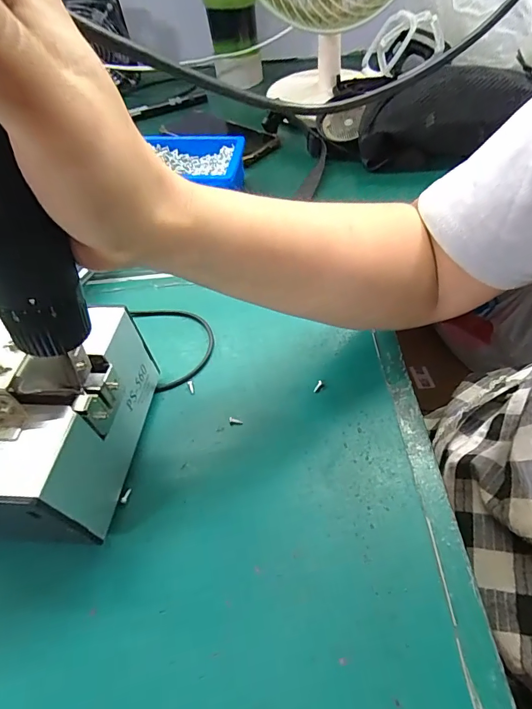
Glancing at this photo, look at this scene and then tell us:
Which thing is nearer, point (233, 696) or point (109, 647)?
point (233, 696)

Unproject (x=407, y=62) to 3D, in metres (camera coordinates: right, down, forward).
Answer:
(0.225, -0.457, 0.614)

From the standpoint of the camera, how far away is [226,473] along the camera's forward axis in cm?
28.1

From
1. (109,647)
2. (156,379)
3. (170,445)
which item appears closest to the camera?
(109,647)

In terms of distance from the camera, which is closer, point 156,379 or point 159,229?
point 159,229

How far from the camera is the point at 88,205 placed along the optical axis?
140 mm

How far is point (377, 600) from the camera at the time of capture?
22.6cm

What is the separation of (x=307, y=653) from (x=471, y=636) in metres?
0.086

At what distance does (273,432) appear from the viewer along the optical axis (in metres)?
0.298

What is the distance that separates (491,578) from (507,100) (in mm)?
502

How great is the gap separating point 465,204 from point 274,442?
199mm

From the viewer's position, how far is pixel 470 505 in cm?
35.1

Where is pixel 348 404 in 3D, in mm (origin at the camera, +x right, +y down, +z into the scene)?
(64, 38, 303)

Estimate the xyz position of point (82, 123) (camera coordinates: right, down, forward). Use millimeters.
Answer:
(-51, -65, 122)

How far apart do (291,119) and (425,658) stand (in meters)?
0.620

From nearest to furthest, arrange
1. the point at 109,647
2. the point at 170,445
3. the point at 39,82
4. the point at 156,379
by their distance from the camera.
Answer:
the point at 39,82
the point at 109,647
the point at 170,445
the point at 156,379

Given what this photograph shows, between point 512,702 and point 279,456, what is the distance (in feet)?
0.570

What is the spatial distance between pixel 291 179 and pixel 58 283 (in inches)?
17.24

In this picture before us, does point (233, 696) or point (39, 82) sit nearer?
point (39, 82)

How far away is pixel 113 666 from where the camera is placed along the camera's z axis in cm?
22.8

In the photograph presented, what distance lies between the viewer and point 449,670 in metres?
0.202

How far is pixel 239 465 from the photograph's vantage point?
28.4 centimetres

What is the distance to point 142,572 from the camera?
252 millimetres
